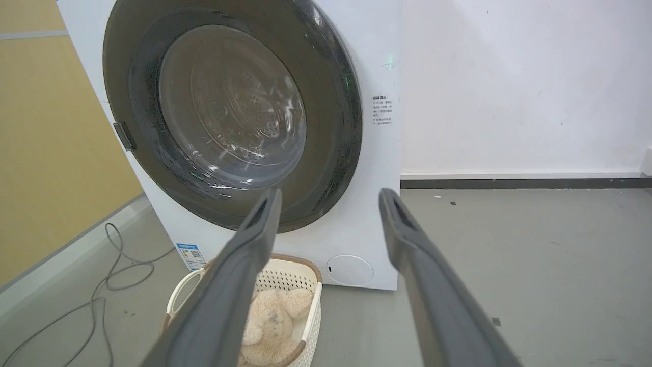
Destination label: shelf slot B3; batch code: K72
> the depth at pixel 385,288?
24.4 inches
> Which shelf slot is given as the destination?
B3
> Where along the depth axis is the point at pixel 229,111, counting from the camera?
20.0 inches
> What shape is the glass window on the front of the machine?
Round
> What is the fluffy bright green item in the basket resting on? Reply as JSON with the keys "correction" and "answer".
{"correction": "The fluffy item is light tan, not bright green.", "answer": "It is resting inside the pale basket."}
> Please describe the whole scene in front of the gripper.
A white front-loading washing machine stands on a grey floor against a white wall, with a light wood-coloured surface to the left. A pale basket holding a fluffy, light tan item sits in front of it, and a thin cable lies on the floor. Two grey gripper fingers reach in from the bottom of the view.
